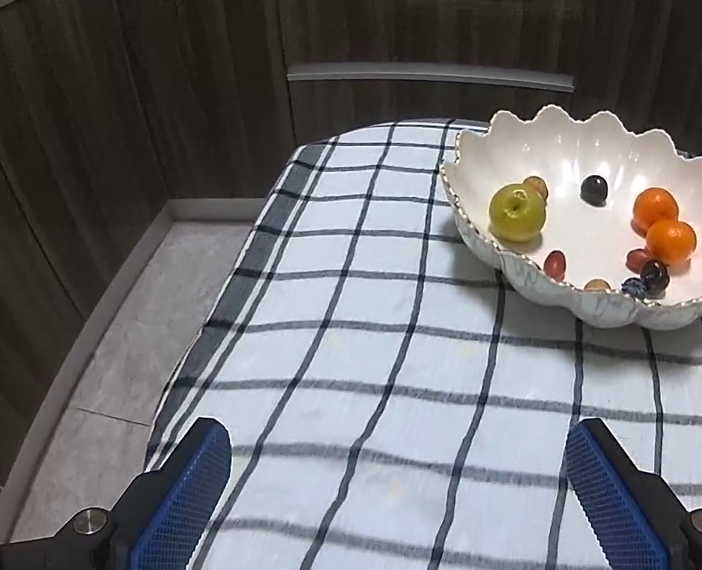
Question: Estimate the true distance between the surface at 220,47 and the surface at 215,484. Give it in inches. Use a full sentence.
Answer: Measured in 3D, the distance from the surface at 220,47 to the surface at 215,484 is 40.0 inches.

Question: The surface at 350,79 vs the surface at 608,371: how much deeper into the scene is the first in inches? Use a full sentence.
Answer: Along the viewing axis, the surface at 350,79 lies beyond the surface at 608,371 by 24.8 inches.

Question: Compute the depth of the surface at 542,225 in camera coordinates. Give it in inches. Use a full sentence.
Answer: From the lens, the surface at 542,225 is about 14.7 inches away.

Question: Quick one: depth of the surface at 622,7 in inches? Use a full sentence.
Answer: The camera sees the surface at 622,7 at a depth of 27.3 inches.

Question: What's the z-distance of the surface at 341,255 from the camera in inches? Use a full sentence.
Answer: The distance from the camera to the surface at 341,255 comes out to 15.9 inches.

